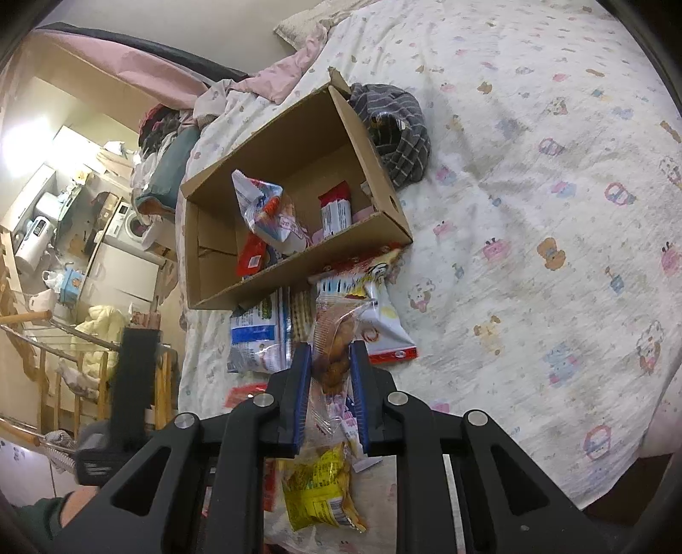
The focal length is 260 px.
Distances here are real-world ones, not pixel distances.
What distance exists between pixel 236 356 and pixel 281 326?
0.222ft

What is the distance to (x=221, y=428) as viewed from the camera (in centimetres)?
6.6

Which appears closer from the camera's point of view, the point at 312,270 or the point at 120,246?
the point at 312,270

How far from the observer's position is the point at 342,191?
1.022 ft

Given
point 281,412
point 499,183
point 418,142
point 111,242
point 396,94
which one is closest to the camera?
point 281,412

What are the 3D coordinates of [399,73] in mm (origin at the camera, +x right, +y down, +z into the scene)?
(126, -389, 358)

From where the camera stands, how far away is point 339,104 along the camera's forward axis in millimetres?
220

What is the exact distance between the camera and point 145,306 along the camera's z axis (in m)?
2.182

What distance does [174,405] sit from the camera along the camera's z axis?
4.195 feet

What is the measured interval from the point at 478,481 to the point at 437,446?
16 millimetres

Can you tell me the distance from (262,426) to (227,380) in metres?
0.342

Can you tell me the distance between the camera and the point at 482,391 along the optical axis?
159mm

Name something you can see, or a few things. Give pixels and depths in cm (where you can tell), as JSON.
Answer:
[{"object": "box", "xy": [239, 277]}, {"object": "yellow snack packet", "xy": [320, 482], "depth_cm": 17.7}, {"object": "grey checked cloth", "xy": [401, 128], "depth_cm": 25.2}, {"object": "bed sheet", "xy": [533, 213], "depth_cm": 16.9}]

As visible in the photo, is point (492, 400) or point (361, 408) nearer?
point (361, 408)

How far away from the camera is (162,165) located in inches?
23.15

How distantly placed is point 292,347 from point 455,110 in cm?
35.3

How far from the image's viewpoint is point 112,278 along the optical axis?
6.379ft

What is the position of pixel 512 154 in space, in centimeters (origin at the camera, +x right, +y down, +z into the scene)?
(18.7, -13.3, 19.8)
